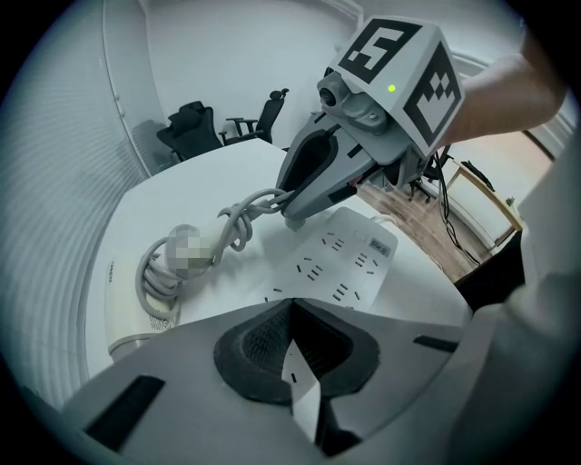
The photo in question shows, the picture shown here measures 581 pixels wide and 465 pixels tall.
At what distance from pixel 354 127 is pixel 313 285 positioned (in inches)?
5.54

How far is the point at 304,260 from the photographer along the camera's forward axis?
13.3 centimetres

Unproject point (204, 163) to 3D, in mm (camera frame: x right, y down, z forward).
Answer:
(-282, -222, 378)

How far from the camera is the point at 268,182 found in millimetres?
286

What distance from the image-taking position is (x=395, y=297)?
139 millimetres

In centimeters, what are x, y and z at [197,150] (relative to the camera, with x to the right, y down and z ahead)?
(-75.1, -65.6, 87.9)

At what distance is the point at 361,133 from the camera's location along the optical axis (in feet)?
0.28

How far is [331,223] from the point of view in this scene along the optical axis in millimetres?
162

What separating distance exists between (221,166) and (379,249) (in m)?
0.42

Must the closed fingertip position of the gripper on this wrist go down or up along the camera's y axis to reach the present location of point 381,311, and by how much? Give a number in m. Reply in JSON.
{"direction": "down", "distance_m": 0.042}

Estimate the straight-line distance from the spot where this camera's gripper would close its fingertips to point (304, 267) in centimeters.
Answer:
2.7

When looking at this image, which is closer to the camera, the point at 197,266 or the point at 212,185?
the point at 197,266

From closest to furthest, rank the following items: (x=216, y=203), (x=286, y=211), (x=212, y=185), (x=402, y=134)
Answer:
(x=402, y=134), (x=286, y=211), (x=216, y=203), (x=212, y=185)

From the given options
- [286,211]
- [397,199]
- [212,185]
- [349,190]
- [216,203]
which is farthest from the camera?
[397,199]

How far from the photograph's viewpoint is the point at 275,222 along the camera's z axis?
0.692 feet

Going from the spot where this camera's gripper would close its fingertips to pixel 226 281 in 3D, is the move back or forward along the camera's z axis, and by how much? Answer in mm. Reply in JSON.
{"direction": "forward", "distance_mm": 40}

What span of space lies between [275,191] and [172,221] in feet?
0.73

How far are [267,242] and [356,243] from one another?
0.376 ft

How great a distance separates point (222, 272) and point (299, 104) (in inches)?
112.17

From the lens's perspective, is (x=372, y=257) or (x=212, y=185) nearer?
(x=372, y=257)

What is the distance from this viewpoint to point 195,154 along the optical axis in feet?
2.81

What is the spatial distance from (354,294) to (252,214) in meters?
0.12

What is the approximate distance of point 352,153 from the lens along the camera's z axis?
0.09 meters

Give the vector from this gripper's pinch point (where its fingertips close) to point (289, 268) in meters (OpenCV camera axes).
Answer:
(-0.009, -0.018, 0.018)

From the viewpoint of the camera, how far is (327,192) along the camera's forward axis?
110mm

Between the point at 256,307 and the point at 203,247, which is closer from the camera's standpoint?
the point at 256,307

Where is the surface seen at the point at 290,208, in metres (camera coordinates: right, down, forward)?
(-0.001, -0.023, 0.134)
